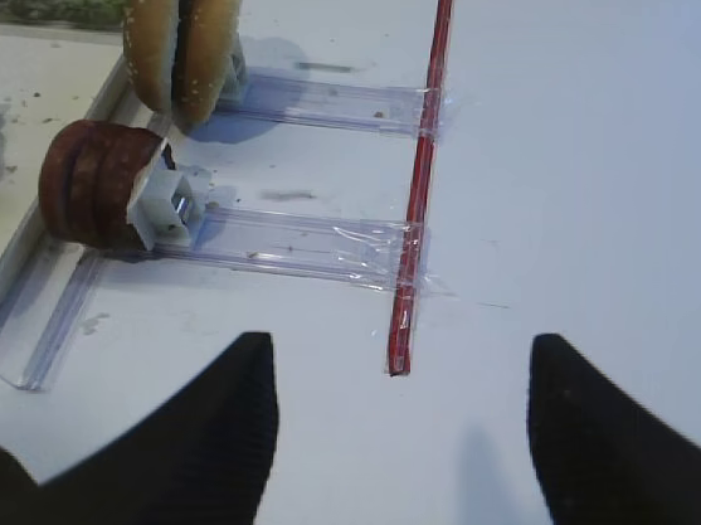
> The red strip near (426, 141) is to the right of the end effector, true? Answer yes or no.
Yes.
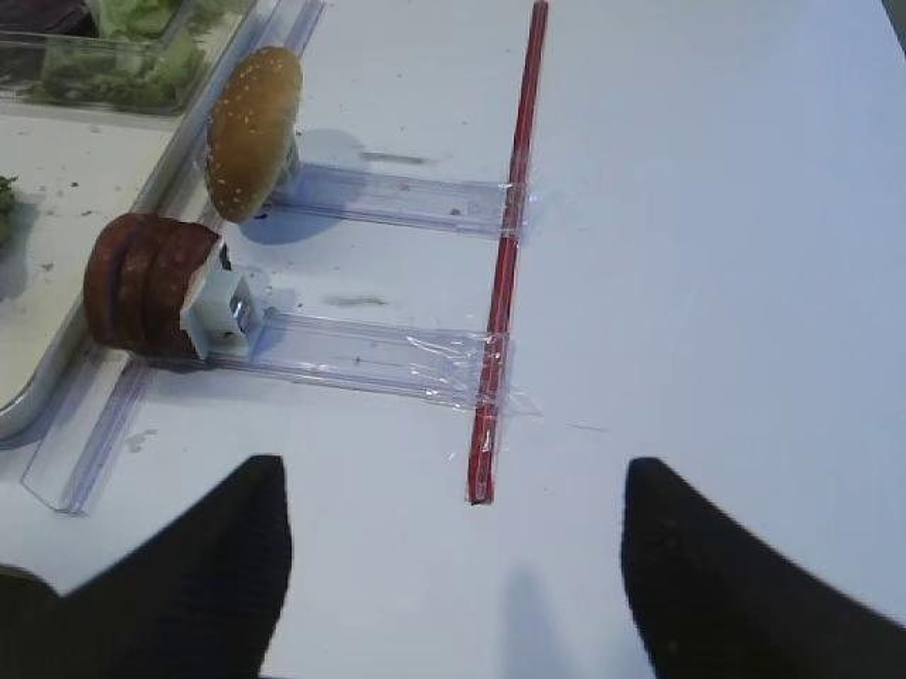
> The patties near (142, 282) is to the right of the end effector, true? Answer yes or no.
No.
